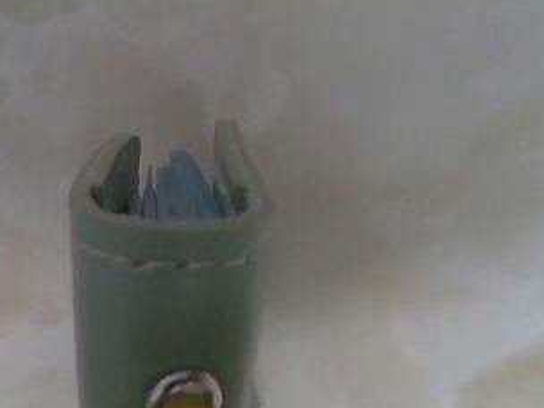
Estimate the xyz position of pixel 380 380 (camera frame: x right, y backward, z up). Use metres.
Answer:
(0.021, -0.141, -0.034)

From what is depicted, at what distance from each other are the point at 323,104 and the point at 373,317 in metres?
0.042

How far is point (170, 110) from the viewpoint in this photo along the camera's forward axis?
5.59 inches

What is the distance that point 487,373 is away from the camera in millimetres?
136

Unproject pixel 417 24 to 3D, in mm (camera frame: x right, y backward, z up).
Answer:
(25, -131, 31)

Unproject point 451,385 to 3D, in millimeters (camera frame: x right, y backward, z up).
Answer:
(33, -138, -34)

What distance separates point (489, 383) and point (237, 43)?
79mm

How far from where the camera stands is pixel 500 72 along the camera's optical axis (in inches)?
5.09

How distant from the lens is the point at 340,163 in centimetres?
13.7

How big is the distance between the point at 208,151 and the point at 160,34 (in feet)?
0.082

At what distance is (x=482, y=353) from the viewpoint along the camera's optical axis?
136 mm

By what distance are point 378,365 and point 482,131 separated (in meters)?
0.047

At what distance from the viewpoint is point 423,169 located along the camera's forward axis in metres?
0.134

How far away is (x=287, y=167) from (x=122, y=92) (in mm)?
37

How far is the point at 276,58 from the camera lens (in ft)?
0.448

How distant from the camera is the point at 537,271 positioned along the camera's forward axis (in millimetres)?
132

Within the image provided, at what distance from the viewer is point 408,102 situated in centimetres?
13.3

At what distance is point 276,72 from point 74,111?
0.143ft
